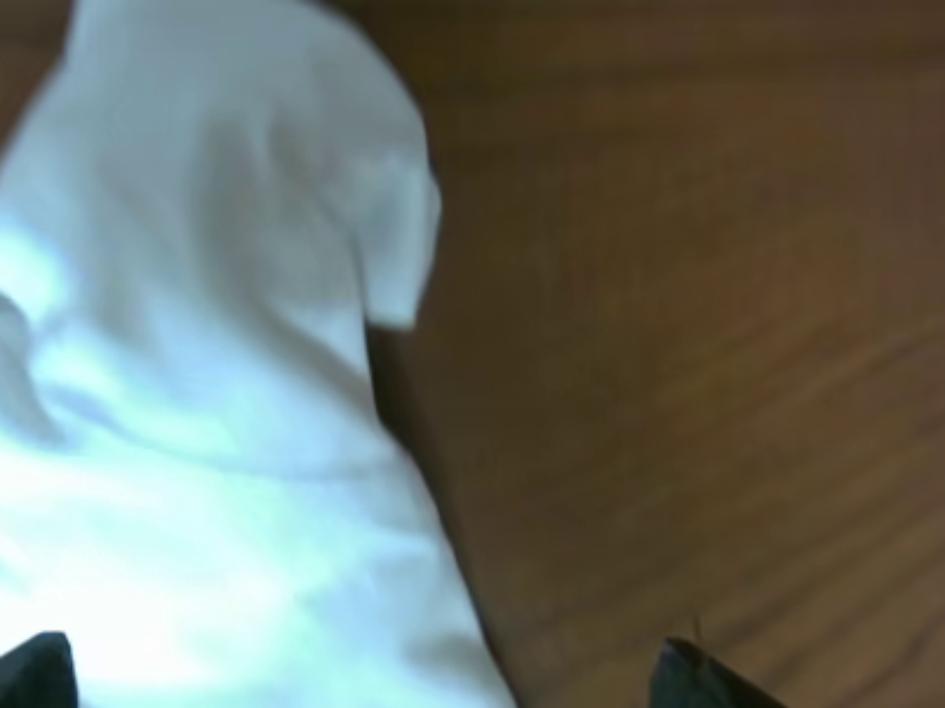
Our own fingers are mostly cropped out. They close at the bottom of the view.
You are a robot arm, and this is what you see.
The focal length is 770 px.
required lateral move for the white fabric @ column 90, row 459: Left.
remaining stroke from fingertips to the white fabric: 90 millimeters.
